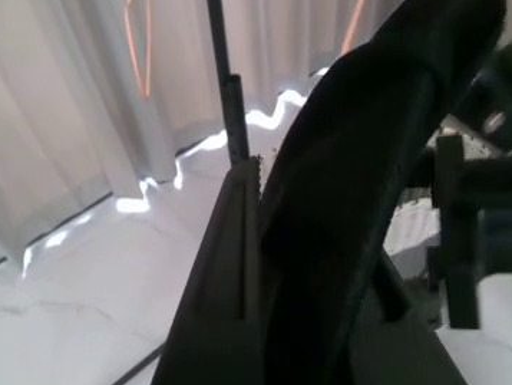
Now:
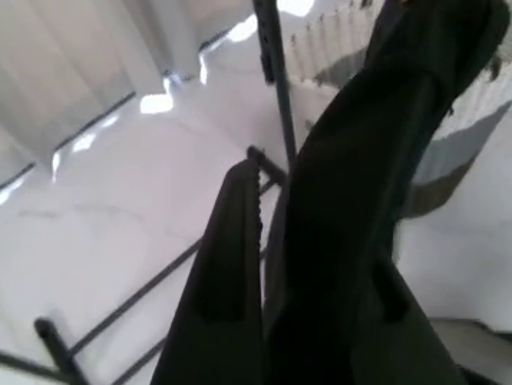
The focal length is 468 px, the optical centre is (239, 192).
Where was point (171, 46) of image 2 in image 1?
[149, 152]
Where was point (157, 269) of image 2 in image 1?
[120, 371]
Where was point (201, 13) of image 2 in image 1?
[178, 124]
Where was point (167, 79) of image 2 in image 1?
[143, 182]
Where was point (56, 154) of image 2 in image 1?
[28, 249]
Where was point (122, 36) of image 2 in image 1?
[104, 143]
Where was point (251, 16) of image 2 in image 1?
[224, 129]
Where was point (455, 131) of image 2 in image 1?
[406, 247]
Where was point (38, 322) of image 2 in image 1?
out of view
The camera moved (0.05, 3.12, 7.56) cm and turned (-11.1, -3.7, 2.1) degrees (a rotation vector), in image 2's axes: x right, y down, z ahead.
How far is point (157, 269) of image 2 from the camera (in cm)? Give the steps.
Same point in image 1: (120, 371)
Lens distortion: small
Without the rotation = (120, 371) rotated by (11.1, 3.7, -2.1) degrees = (162, 275)
Disparity in y = 275 − 269 = 6 px, too small to triangulate
Estimated depth ≈ 122.0 cm
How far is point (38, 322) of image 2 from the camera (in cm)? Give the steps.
Same point in image 1: out of view, so can't triangulate
Estimated depth ≈ 116.4 cm
